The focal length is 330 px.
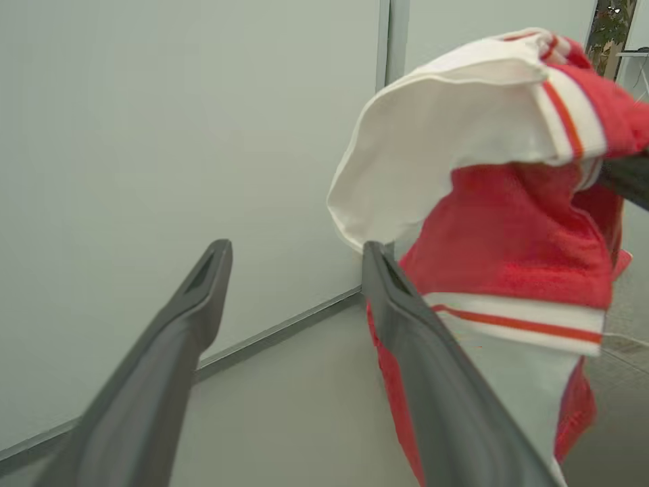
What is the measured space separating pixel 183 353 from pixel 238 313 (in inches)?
25.09

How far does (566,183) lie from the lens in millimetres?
125

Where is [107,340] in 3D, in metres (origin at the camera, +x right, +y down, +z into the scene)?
(-0.368, 0.166, 0.522)

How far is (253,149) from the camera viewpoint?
1.839 feet

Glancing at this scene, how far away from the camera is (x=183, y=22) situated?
417 mm

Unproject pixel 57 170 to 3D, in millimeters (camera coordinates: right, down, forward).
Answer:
(-354, -97, 391)

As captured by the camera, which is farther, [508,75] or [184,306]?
[508,75]

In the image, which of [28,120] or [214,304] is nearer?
[214,304]

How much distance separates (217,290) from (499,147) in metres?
0.11

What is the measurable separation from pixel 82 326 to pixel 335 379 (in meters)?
0.51

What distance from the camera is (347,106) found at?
0.66 metres

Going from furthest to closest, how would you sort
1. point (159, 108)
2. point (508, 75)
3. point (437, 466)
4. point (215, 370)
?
point (215, 370) > point (159, 108) > point (508, 75) > point (437, 466)

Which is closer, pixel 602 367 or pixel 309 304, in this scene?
pixel 602 367

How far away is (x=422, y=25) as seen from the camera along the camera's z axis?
69.6 centimetres

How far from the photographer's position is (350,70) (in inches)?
24.70

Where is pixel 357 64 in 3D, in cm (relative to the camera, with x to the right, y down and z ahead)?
(6.6, -34.7, 63.2)

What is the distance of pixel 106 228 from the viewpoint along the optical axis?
0.46 metres

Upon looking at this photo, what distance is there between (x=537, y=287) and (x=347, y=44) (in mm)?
607

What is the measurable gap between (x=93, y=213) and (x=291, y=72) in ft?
1.28

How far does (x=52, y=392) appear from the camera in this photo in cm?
49.3

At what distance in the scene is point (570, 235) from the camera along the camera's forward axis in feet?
0.42

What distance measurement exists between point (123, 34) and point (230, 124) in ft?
0.62

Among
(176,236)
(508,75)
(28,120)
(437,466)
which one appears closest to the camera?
(437,466)
